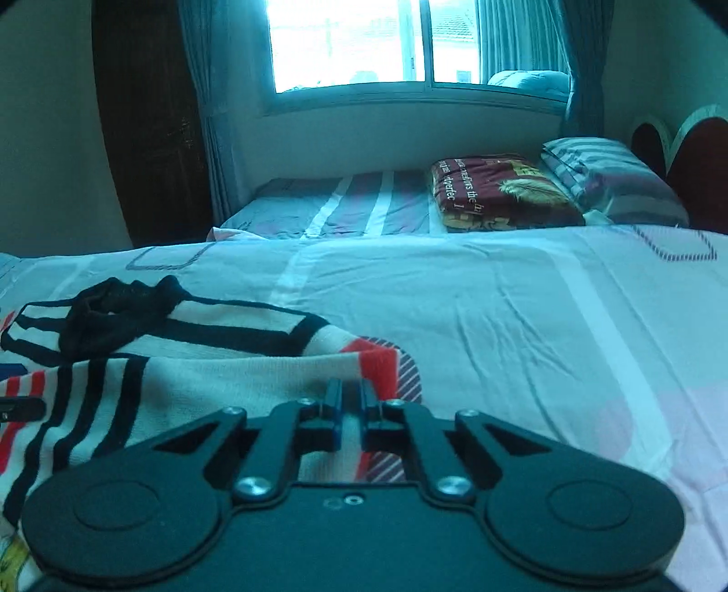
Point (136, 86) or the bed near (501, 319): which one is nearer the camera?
The bed near (501, 319).
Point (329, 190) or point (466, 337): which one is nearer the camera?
Point (466, 337).
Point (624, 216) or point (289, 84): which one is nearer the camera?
Point (624, 216).
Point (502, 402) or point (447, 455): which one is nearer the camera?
Point (447, 455).
